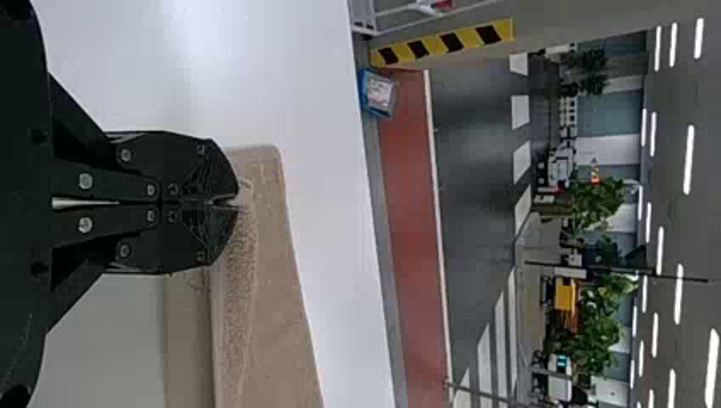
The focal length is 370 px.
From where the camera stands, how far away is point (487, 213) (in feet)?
15.562

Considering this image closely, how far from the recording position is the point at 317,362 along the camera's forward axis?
20.63 inches

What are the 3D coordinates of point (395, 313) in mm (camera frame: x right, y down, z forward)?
(249, 800, 2645)

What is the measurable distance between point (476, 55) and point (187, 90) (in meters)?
2.218

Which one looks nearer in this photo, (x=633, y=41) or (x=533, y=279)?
(x=533, y=279)

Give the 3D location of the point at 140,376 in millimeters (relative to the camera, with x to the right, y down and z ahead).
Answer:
(-194, 154, 321)

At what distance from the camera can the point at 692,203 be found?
6.389 meters

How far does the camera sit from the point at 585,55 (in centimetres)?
1215.4

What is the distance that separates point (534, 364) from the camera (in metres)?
7.388

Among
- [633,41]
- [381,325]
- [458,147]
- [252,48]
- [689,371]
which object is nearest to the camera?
[252,48]

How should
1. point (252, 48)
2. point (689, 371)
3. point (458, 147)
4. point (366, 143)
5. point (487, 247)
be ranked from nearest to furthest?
point (252, 48) → point (366, 143) → point (458, 147) → point (487, 247) → point (689, 371)

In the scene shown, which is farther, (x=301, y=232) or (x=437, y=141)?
(x=437, y=141)

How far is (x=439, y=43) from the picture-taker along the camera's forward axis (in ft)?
6.402

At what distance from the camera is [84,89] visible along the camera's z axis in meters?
0.282

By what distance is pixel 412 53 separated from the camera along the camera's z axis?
206.0 cm

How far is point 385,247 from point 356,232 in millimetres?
1913

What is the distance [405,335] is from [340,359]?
2.386 meters

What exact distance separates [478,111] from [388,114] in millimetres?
2597

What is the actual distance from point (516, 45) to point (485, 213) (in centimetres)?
293.8

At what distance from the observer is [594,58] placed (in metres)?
12.073

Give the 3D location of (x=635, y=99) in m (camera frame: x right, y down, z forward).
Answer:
(9.084, -3.414, 12.067)

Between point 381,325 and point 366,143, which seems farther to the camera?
point 366,143

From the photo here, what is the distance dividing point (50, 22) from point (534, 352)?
9.382 meters
